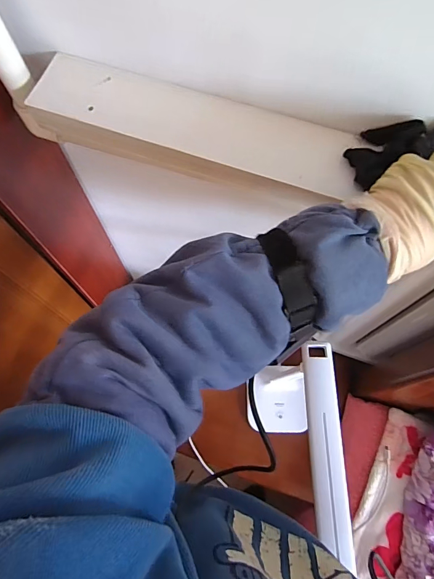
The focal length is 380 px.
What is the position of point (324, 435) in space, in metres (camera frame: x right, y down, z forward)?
(0.144, 0.195, 0.505)

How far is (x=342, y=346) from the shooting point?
34.72 inches

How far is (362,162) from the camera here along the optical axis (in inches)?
15.05

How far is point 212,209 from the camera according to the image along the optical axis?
755mm

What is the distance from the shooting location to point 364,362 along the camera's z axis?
2.785ft

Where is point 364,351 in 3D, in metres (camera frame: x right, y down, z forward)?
(0.330, 0.139, 0.848)

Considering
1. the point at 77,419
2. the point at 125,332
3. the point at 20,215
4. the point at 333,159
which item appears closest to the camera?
the point at 77,419

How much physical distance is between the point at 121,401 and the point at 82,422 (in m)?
0.024

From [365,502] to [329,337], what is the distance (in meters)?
0.340

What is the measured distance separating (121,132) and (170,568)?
39.0 centimetres

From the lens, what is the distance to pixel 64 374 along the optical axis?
218 mm

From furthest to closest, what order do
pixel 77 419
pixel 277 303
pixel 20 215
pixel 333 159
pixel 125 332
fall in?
pixel 20 215, pixel 333 159, pixel 277 303, pixel 125 332, pixel 77 419

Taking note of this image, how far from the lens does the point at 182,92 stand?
435mm

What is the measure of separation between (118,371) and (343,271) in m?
0.163

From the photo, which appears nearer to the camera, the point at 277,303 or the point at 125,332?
the point at 125,332

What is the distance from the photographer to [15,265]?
0.614 meters

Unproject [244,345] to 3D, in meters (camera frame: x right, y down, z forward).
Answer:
(0.019, 0.040, 0.272)

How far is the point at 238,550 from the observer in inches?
11.01

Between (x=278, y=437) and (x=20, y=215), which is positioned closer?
(x=20, y=215)

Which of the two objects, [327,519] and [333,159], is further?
[327,519]

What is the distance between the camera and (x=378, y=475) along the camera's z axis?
0.756 metres

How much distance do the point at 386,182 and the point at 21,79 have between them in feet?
1.353

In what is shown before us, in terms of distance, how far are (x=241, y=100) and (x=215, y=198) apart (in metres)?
0.319
